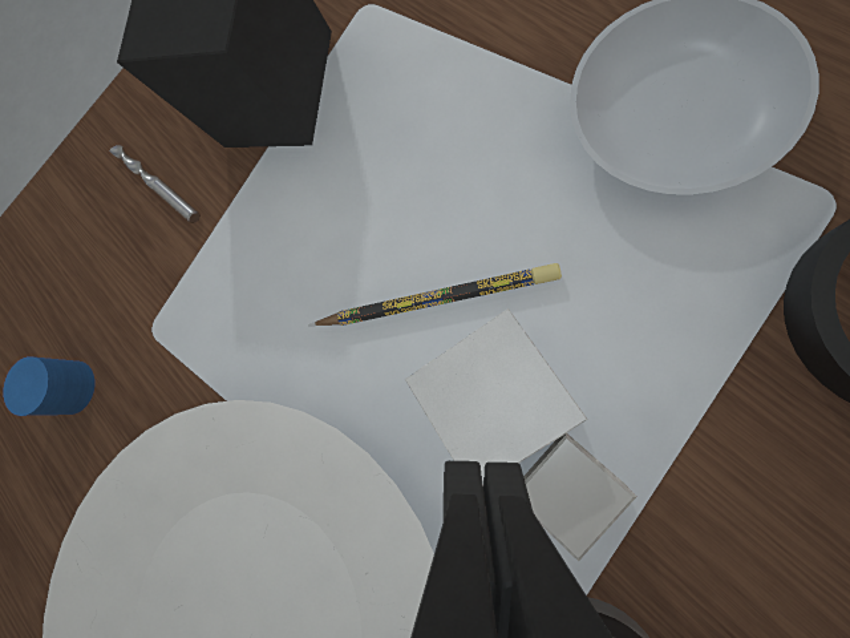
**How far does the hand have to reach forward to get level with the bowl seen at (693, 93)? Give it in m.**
0.179

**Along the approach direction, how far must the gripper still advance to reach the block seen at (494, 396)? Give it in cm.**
8.6

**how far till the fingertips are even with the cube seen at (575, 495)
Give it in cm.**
7.8

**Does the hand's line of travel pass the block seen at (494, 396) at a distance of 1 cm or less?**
no

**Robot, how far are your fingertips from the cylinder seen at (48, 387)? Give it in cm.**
29.9

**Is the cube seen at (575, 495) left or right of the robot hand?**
right

